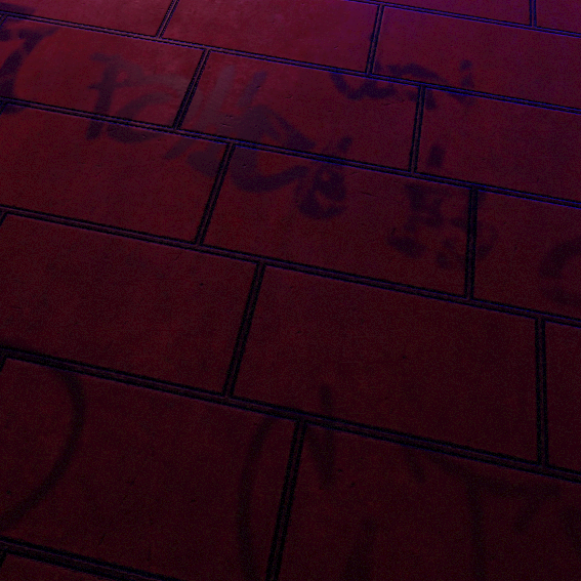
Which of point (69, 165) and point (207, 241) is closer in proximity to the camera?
point (207, 241)

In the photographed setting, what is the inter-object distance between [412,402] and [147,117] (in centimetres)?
154

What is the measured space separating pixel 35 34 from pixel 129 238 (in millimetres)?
1222

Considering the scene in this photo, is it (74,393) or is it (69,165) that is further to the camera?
(69,165)

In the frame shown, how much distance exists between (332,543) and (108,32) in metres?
2.28

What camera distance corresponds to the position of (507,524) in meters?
0.91

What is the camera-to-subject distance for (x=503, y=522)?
0.91 metres

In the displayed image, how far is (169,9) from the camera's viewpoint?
5.51 ft

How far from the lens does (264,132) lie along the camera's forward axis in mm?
1414

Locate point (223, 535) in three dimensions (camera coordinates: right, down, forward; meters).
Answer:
(-0.19, 0.70, 0.91)

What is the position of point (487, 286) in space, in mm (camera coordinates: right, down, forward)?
(712, -13, 1170)

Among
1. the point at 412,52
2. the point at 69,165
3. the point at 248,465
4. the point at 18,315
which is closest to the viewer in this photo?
the point at 248,465

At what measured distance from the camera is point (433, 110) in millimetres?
1461

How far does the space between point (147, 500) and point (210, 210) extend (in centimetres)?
99

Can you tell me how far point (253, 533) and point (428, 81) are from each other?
6.23 feet

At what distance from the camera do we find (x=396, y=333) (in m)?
1.11

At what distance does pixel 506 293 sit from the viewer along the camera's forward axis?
1.16 meters

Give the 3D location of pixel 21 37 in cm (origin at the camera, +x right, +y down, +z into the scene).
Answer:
(-125, -117, 161)

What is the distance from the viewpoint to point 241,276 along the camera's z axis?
3.89ft

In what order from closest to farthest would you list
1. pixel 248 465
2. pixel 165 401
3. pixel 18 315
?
pixel 248 465, pixel 165 401, pixel 18 315

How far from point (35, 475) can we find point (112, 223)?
0.86 metres

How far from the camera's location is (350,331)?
1113 millimetres

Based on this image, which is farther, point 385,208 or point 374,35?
point 374,35
